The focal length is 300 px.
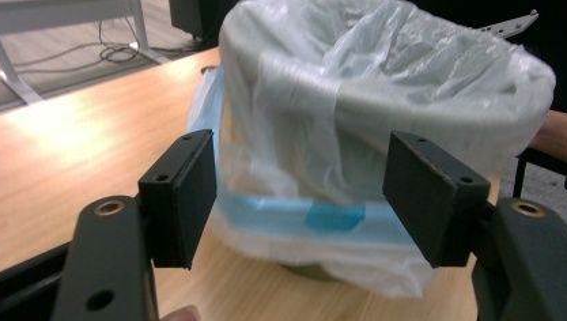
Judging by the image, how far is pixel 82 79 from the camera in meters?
1.686

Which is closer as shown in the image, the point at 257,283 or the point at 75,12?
the point at 257,283

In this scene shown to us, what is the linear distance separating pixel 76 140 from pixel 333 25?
0.349 metres

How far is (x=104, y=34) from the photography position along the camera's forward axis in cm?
214.2

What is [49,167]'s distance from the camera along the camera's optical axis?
1.117 feet

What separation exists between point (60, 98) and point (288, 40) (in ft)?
1.354

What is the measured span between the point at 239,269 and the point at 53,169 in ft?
0.828

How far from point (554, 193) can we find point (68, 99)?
5.914ft

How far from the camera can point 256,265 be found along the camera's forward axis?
280mm

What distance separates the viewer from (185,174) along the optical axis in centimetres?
7.9

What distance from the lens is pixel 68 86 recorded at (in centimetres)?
161.3

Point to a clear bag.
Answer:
(375, 93)

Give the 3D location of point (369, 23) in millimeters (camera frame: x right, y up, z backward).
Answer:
(73, 117, -251)

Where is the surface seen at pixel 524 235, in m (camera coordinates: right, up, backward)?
(0.050, -0.016, -0.060)

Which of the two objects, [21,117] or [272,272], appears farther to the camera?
[21,117]

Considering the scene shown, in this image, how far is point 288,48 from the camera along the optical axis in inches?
8.69

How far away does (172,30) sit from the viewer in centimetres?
240.2

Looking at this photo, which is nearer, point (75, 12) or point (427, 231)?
point (427, 231)
